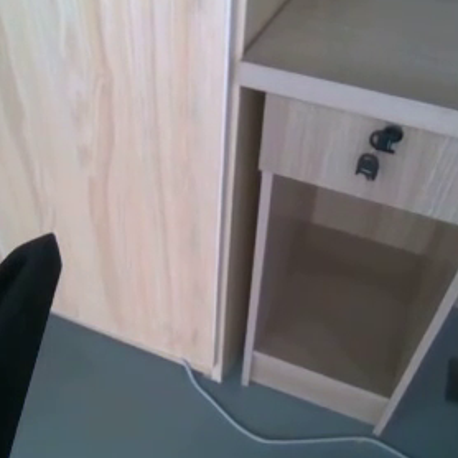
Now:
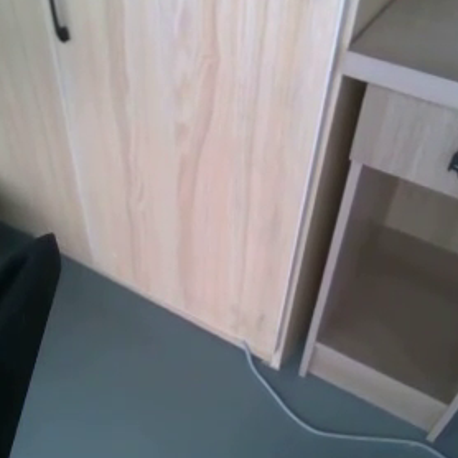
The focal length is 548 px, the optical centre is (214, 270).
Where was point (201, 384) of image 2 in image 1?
[143, 407]
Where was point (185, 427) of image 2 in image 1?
[130, 454]
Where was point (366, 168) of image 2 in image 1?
[277, 177]
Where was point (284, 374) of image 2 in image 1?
[226, 386]
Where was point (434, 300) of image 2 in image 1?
[366, 294]
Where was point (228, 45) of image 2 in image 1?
[119, 63]
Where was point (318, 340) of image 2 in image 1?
[256, 349]
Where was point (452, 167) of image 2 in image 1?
[359, 170]
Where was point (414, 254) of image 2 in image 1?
[343, 249]
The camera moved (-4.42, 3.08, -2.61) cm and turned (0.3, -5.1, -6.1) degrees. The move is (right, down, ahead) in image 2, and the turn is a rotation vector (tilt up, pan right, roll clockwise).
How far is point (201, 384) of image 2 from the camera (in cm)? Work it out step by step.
In image 1: (143, 407)
Lens distortion: small
With the camera's turn undone = (143, 407) rotated by (-0.3, 5.1, 6.1) degrees = (178, 403)
Shift in x = 178 - 201 = -23 px
Pixels from centre = 178 - 214 = -36 px
Depth = (focal length × move right - pixels from centre × move ahead) / shift = (548 × (-4.42) - (-36) × (-2.61)) / (-23) = (-2422.16 - 93.96) / (-23) = -2516.12 / (-23) = 109.4 cm
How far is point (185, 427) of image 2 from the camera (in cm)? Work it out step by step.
In image 1: (130, 454)
Lens distortion: small
With the camera's turn undone = (130, 454) rotated by (-0.3, 5.1, 6.1) degrees = (160, 448)
Shift in x = 160 - 185 = -25 px
Pixels from centre = 160 - 214 = -54 px
Depth = (focal length × move right - pixels from centre × move ahead) / shift = (548 × (-4.42) - (-54) × (-2.61)) / (-25) = (-2422.16 - 140.94) / (-25) = -2563.1 / (-25) = 102.5 cm
